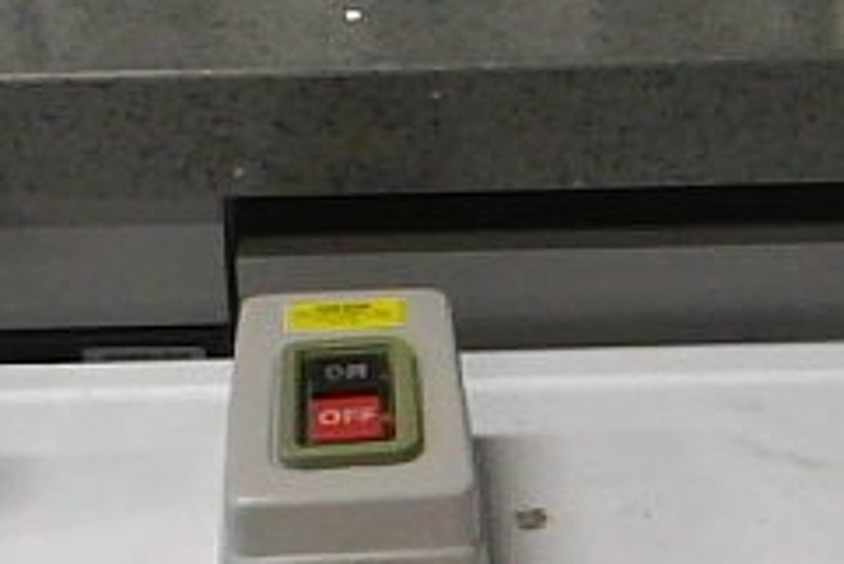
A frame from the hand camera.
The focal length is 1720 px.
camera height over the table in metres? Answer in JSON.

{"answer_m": 0.257}

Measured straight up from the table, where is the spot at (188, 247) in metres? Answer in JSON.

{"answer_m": 0.035}

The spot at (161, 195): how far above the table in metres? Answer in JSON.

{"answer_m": 0.059}

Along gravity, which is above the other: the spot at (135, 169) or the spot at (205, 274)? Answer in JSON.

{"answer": "spot at (135, 169)"}

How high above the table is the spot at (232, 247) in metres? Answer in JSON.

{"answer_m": 0.034}

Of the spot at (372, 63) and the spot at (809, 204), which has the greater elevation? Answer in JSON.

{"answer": "spot at (372, 63)"}

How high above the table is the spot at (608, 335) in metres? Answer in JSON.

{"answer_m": 0.000}

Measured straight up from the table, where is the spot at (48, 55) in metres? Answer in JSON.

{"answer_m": 0.095}

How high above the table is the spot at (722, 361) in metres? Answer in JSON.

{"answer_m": 0.000}

